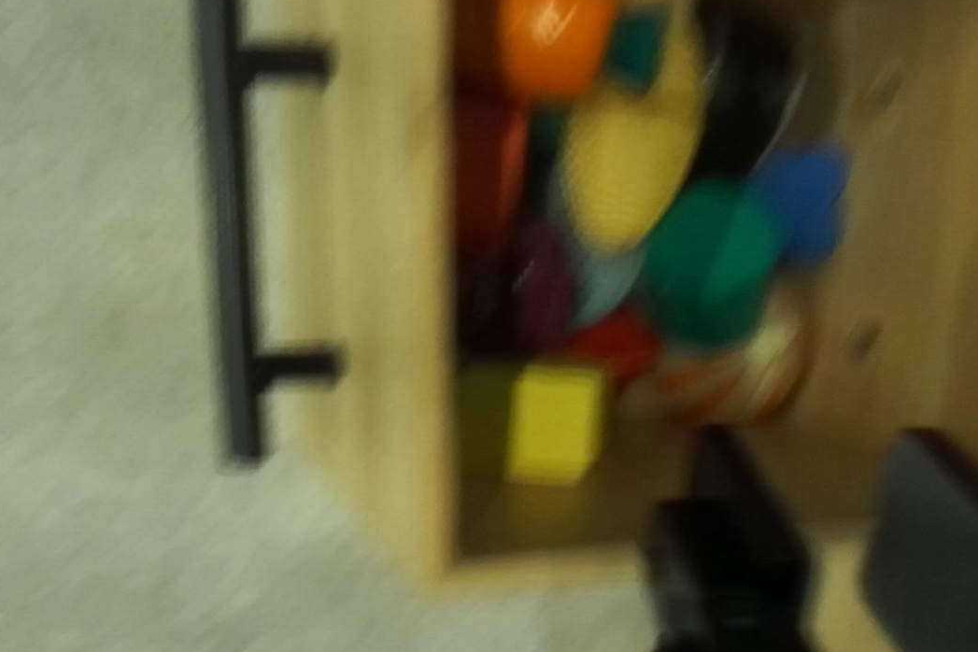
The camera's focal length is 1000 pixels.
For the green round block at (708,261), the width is 1.5 inches.
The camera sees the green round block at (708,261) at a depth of 11.5 inches.
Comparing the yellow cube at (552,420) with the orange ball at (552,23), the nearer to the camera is the orange ball.
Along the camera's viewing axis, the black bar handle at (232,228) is 9.5 inches out.
